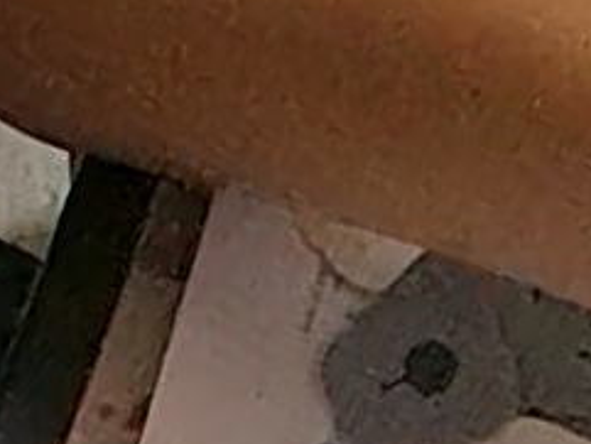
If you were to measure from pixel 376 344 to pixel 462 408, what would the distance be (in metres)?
0.023

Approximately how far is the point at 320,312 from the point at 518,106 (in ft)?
0.326

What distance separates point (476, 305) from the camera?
318 millimetres

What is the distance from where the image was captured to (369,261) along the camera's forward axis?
1.070ft

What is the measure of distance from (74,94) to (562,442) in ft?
0.398

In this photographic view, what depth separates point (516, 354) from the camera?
1.029ft

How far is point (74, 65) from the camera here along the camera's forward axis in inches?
11.73

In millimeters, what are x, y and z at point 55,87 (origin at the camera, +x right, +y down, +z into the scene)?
(-49, -28, 307)

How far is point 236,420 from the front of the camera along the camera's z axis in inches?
12.33

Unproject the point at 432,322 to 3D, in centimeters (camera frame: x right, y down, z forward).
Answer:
(2.9, 2.2, 31.9)

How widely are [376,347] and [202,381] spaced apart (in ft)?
0.125

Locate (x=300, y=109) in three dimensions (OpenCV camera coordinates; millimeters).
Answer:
(1, -20, 265)

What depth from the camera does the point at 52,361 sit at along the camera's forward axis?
0.336 m

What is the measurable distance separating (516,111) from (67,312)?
0.142m

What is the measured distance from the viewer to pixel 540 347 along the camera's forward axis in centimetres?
31.3

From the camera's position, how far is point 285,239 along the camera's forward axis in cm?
32.8

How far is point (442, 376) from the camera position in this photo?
1.035ft
